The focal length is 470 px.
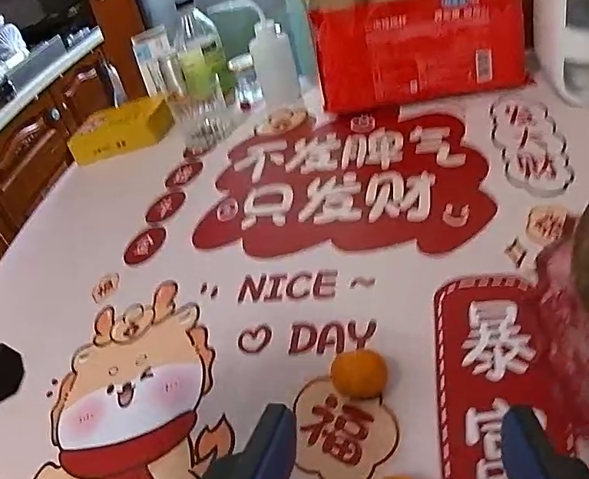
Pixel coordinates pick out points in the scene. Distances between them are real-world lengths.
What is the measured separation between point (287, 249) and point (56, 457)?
0.30 m

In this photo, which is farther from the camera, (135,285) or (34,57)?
(34,57)

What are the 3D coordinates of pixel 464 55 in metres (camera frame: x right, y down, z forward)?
(0.212, -0.249, 0.561)

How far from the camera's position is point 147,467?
327 millimetres

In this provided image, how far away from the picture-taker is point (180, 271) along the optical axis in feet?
1.58

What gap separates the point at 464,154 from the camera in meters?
0.50

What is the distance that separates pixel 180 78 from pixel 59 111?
1176 mm

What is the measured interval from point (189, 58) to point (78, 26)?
1661 millimetres

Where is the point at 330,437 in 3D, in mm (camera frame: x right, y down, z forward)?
(22, 137, 307)

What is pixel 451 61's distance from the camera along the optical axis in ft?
1.86

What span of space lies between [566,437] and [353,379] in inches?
5.98

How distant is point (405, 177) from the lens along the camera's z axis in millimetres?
499

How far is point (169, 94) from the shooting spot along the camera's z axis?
769mm

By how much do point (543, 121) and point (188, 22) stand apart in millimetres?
544

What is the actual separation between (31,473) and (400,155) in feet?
1.69

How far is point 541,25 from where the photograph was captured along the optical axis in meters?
0.54

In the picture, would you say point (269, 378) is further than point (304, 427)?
Yes

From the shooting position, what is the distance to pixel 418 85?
0.59 m

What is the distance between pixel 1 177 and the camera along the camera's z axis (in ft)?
4.47

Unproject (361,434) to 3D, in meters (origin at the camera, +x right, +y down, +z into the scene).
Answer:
(0.043, 0.134, 0.302)

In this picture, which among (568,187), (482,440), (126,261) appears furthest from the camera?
(126,261)

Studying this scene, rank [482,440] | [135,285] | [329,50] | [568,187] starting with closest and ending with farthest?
[482,440], [568,187], [135,285], [329,50]

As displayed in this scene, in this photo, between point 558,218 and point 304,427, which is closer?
point 304,427
